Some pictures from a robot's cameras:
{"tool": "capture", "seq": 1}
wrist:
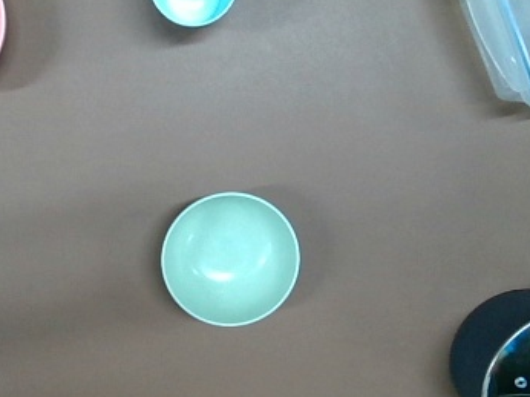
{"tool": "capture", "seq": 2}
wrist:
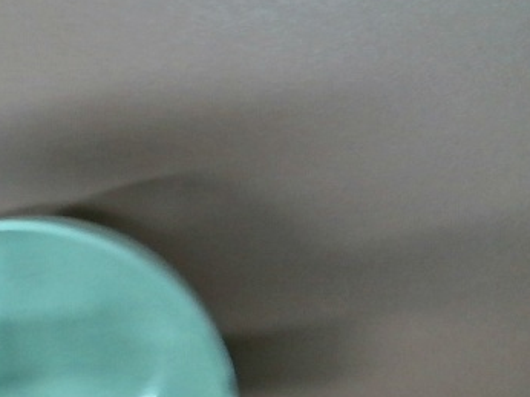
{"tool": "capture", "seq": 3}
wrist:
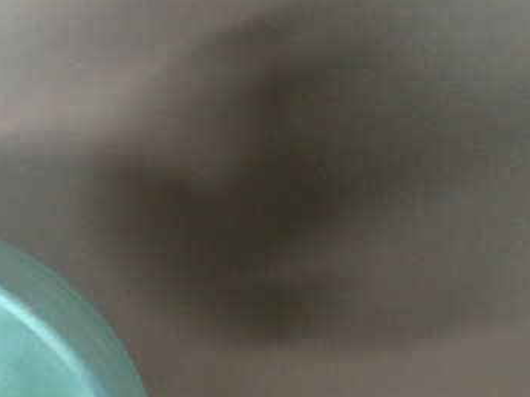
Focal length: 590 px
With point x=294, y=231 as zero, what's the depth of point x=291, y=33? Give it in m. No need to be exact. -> -0.03 m
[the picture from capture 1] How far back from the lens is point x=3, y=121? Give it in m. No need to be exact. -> 0.58 m
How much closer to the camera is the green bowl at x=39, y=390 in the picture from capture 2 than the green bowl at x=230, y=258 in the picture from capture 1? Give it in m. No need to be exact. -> 0.39 m
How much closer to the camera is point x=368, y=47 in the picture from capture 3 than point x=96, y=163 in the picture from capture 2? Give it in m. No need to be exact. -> 0.03 m
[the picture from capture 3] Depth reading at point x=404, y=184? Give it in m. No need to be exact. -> 0.21 m
